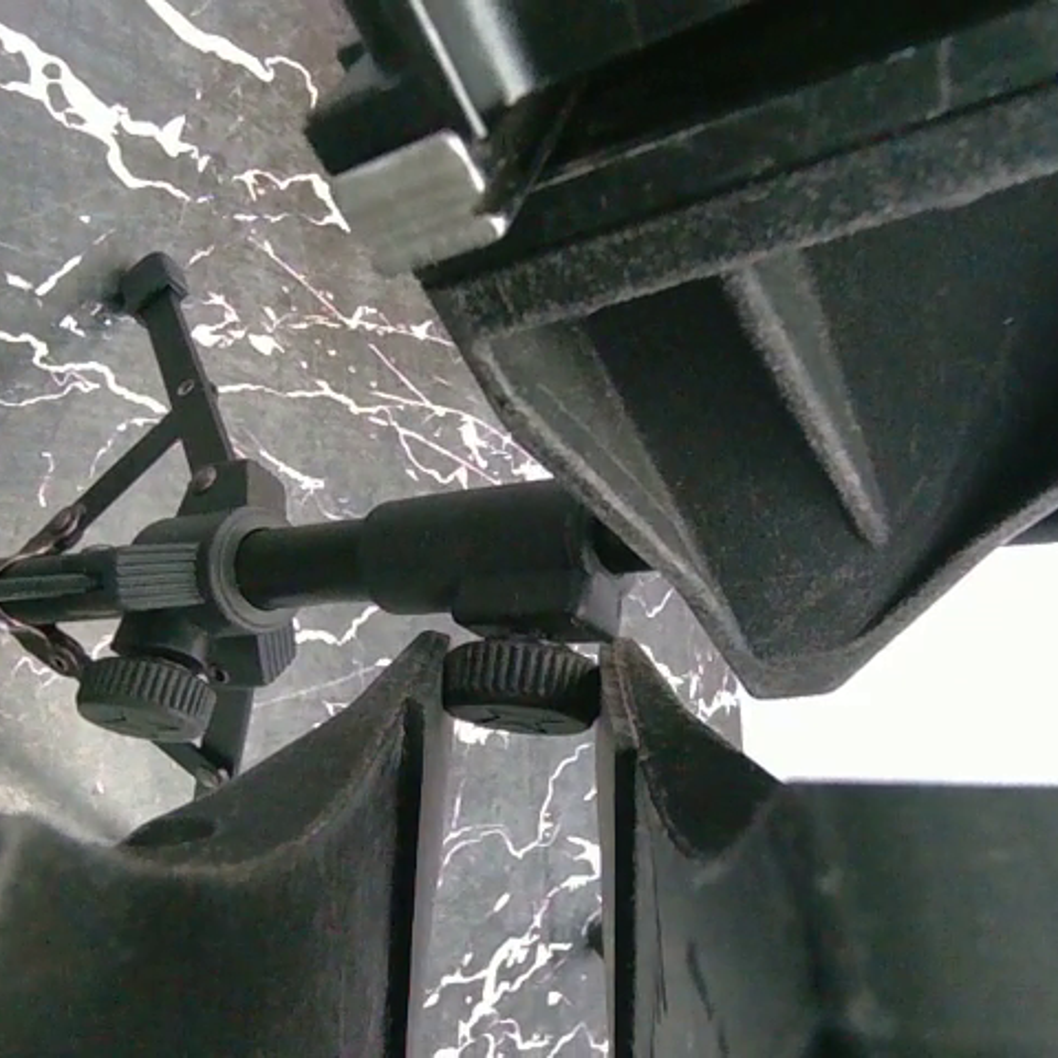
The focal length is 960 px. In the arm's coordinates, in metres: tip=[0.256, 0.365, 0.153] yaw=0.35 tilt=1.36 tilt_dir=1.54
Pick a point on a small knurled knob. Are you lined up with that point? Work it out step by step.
Small knurled knob: pixel (146, 699)
Spot straight below the gripper: (8, 699)
Gap right in the image ≈ -0.023 m, after correcting for the viewing angle (in raw pixels, the point is right of the landing spot)
Gap up in the image ≈ -0.007 m
Image right, in the arm's axes = (cos(yaw), sin(yaw)) = (cos(0.35), sin(0.35)) = (0.939, 0.343)
Image up, in the arm's axes = (-sin(yaw), cos(yaw)) = (-0.343, 0.939)
Move = gap right * image right + gap up * image up = -0.023 * (0.939, 0.343) + (-0.007) * (-0.343, 0.939) = (-0.019, -0.014) m
Goal = tip + move = (0.256, 0.365) + (-0.019, -0.014) = (0.237, 0.351) m
Length of the move = sqrt((-0.019)^2 + (-0.014)^2) = 0.024 m
Lined up (within 0.02 m)? 0.024 >= 0.02, so no
